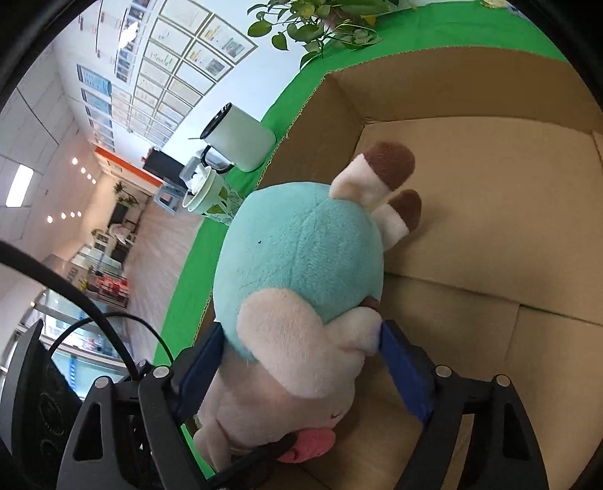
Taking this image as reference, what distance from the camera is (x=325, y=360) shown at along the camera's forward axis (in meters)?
0.080

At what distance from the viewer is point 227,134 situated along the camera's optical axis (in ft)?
0.916

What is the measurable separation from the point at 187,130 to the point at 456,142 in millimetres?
2421

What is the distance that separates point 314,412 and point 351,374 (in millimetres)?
25

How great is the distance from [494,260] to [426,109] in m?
0.144

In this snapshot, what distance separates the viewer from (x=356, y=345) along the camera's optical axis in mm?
90

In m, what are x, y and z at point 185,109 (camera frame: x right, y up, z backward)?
(-0.993, 1.284, -1.460)

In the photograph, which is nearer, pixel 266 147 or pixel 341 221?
pixel 341 221

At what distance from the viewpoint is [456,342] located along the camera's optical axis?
0.097 metres

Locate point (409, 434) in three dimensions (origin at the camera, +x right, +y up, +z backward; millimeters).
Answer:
(58, -94, -90)

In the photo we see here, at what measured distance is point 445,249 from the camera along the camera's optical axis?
0.116 m

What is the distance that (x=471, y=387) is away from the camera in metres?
0.054

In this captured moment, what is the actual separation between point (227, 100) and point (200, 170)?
1439 millimetres

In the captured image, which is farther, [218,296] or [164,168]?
[164,168]

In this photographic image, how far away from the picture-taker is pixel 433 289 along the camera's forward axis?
0.115 meters

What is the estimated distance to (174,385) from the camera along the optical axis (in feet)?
0.200

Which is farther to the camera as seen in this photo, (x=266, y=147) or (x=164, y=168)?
(x=164, y=168)

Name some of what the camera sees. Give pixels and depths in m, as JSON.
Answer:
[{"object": "cardboard box", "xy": [490, 210], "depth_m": 0.102}, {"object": "plush toy", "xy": [302, 259], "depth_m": 0.090}]
